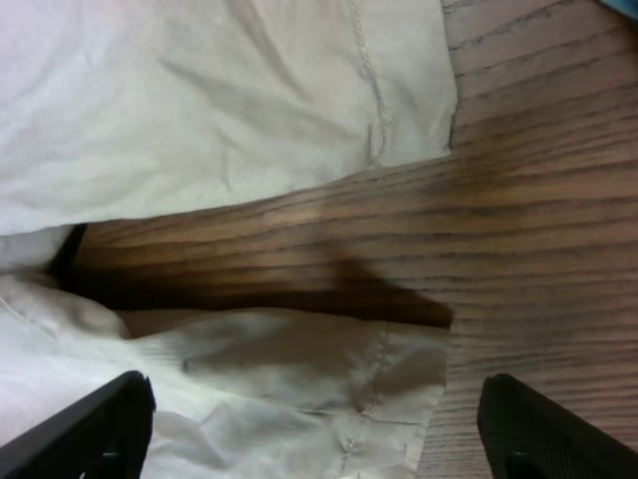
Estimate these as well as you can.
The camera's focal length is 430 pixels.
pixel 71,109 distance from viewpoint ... 184 mm
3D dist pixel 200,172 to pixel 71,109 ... 65 mm
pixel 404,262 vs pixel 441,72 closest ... pixel 441,72
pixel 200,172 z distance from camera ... 177 mm
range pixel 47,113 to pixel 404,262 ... 168 mm
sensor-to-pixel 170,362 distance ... 184 mm
